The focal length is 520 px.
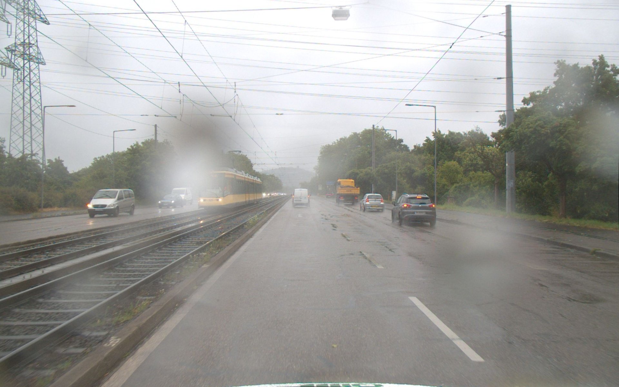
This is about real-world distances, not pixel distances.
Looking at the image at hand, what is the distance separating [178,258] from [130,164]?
64.0 m

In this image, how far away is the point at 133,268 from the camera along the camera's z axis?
11608 millimetres

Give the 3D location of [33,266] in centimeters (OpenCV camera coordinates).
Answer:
(-602, 156, 1116)

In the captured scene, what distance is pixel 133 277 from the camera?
34.0ft

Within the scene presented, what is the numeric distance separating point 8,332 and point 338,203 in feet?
186

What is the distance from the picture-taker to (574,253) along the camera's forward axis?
13.2 metres

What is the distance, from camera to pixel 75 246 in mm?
16434

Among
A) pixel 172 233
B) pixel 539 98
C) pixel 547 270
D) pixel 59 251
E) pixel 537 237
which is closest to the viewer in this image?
pixel 547 270

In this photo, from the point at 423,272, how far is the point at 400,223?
1427 centimetres

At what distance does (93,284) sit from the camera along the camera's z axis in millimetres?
9665

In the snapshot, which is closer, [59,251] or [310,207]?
[59,251]

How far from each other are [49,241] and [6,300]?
9.11 metres

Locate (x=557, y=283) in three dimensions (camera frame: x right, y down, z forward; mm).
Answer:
(4129, 1502, 8837)

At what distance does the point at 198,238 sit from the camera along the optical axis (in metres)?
18.5

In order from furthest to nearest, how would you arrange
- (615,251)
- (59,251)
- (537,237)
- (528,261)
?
(537,237) > (59,251) > (615,251) > (528,261)

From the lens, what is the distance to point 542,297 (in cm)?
770

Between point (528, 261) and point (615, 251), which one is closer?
point (528, 261)

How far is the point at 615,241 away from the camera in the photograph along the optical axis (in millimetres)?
14722

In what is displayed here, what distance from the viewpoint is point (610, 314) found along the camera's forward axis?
655 centimetres

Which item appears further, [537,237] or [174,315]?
[537,237]

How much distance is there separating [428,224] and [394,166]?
141ft

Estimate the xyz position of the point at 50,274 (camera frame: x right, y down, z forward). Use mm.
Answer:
(-4995, 1523, 9827)

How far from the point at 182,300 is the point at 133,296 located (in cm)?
142
